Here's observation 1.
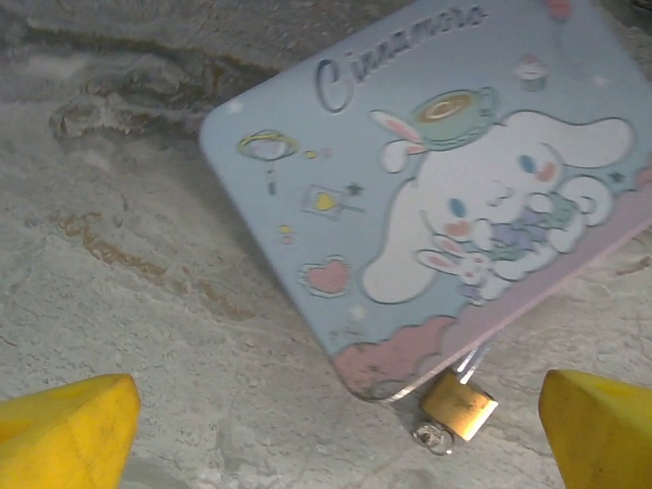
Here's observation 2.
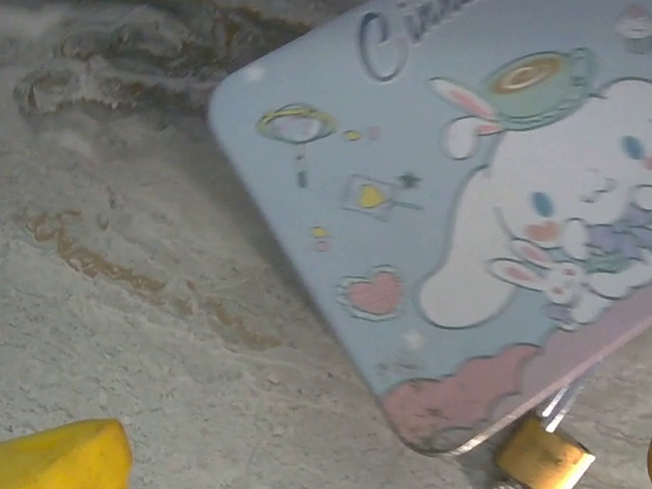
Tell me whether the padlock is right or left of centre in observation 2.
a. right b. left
a
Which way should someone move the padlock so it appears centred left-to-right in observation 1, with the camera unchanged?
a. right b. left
b
